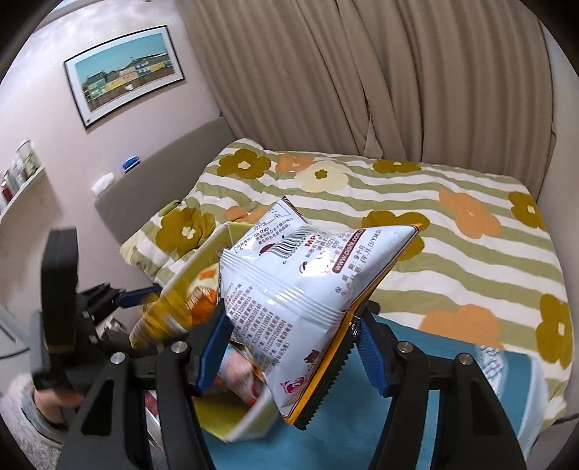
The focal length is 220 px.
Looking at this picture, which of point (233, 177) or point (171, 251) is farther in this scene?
point (233, 177)

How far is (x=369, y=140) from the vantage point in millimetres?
1082

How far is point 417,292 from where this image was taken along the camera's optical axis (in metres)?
0.485

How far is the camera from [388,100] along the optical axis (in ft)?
2.806

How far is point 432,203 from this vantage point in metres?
0.685

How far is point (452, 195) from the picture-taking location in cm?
70.1

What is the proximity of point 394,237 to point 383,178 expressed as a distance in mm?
980

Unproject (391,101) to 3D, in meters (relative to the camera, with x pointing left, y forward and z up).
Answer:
(-0.518, 0.869, 0.742)

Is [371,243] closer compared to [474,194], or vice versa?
[371,243]

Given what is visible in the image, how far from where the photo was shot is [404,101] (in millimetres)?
847

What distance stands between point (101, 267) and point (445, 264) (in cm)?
146.2

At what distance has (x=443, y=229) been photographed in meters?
0.597

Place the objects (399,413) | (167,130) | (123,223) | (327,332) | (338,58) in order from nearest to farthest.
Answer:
(399,413)
(327,332)
(338,58)
(123,223)
(167,130)

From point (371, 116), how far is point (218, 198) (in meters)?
0.905

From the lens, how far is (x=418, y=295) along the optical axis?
47.8cm

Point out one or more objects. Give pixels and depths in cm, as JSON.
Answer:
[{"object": "flat teal sheet", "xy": [347, 427], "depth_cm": 22.7}, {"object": "quilted floral blanket", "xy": [416, 217], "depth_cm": 66.9}]

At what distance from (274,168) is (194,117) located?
66.3cm

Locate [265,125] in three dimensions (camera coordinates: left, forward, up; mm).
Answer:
(154, 1249, 763)
